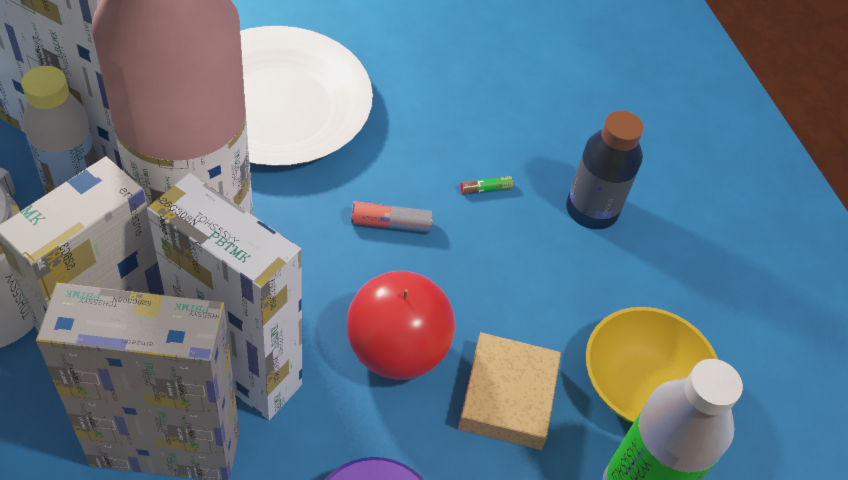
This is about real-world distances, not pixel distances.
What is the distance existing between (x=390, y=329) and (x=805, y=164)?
449mm

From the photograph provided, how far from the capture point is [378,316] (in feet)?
2.298

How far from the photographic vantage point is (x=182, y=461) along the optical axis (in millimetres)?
667

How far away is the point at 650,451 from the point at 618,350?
0.156 meters

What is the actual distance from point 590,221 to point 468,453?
9.17 inches

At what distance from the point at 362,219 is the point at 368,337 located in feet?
0.466

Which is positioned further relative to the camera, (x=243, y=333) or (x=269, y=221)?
(x=269, y=221)

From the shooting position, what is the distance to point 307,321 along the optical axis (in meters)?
0.771

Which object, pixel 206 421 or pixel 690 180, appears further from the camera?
pixel 690 180

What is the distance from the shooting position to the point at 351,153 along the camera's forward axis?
87.2 cm

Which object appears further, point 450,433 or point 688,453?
point 450,433

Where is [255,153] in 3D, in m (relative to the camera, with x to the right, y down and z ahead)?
(-0.141, -0.072, 0.843)

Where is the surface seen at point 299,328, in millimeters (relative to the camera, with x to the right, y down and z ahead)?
(-82, 59, 669)

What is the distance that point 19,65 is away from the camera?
77.1 cm

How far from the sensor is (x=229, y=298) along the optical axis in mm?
617

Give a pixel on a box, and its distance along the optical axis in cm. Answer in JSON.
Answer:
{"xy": [144, 379], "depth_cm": 57.5}

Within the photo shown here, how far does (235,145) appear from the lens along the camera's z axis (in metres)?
0.675

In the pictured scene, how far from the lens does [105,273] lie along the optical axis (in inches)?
25.43
